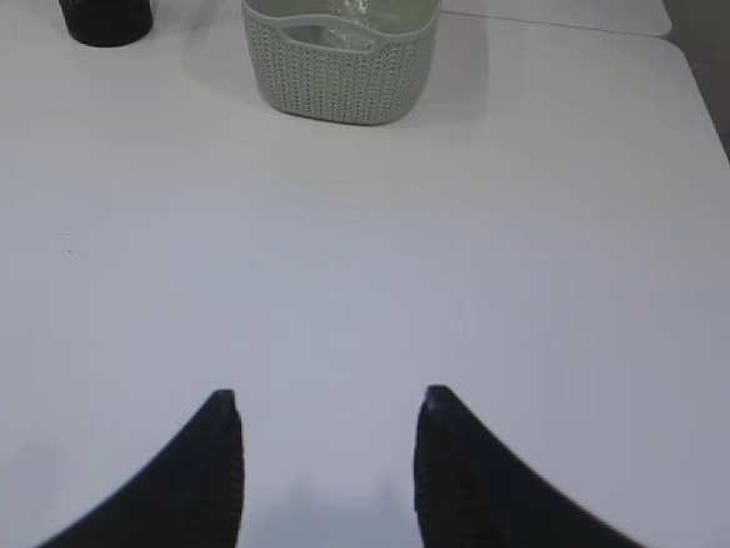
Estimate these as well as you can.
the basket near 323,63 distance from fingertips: 15.4 in
